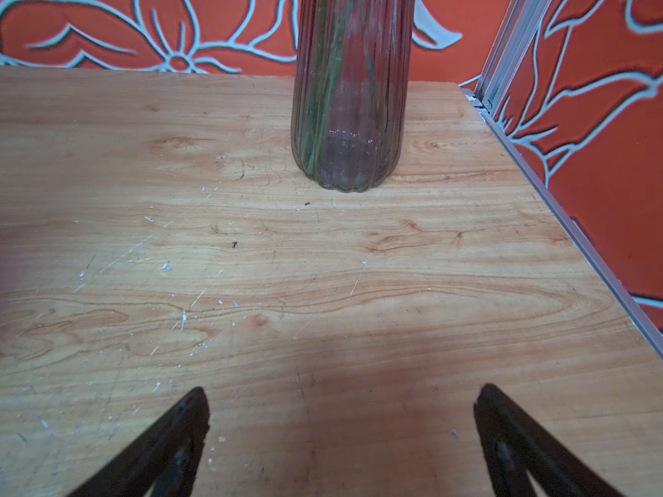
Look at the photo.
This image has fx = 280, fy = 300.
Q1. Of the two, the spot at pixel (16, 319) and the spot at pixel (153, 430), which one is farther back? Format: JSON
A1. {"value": "spot at pixel (16, 319)"}

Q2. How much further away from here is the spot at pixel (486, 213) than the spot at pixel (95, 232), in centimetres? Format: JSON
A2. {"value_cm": 3.3}

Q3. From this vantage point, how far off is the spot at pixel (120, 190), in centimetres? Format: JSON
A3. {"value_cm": 24.3}

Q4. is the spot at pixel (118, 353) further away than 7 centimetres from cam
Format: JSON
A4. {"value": true}

